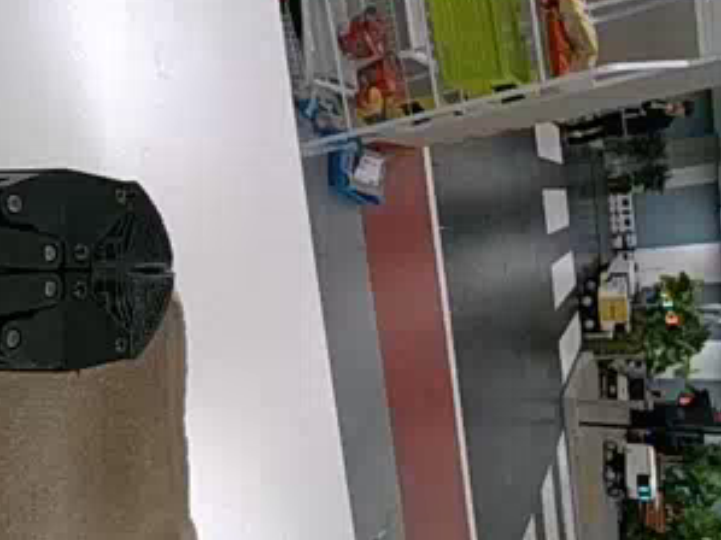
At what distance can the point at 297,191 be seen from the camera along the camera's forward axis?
0.552 metres

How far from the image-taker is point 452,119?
231.2 centimetres

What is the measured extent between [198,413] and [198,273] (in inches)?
4.47

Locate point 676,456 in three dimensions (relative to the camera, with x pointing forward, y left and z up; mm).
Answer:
(10462, -6277, -3724)

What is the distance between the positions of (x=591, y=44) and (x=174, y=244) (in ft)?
3.902

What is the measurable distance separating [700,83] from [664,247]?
916.2 cm

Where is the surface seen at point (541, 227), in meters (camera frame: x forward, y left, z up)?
(6.152, -2.106, 0.494)

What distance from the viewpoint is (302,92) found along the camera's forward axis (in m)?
1.675

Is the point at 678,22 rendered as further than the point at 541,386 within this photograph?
No

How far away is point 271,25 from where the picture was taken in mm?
535

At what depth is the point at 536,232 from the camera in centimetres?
585.0

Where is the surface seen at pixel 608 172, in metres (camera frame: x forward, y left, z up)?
(10.460, -4.925, 1.944)

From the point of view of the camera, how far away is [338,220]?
7.143ft

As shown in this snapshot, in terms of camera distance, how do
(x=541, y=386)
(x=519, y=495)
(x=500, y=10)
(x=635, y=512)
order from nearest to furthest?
(x=500, y=10) → (x=519, y=495) → (x=541, y=386) → (x=635, y=512)

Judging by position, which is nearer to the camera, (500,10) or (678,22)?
(500,10)

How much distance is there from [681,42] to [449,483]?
244.0cm

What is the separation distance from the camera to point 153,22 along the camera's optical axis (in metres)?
0.406

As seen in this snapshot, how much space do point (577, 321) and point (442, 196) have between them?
18.757 ft

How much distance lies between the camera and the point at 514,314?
475.7 centimetres

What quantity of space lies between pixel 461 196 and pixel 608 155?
815.8cm

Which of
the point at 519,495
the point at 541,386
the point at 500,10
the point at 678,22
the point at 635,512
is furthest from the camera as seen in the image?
the point at 635,512

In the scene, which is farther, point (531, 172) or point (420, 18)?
point (531, 172)

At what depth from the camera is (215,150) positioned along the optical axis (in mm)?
455
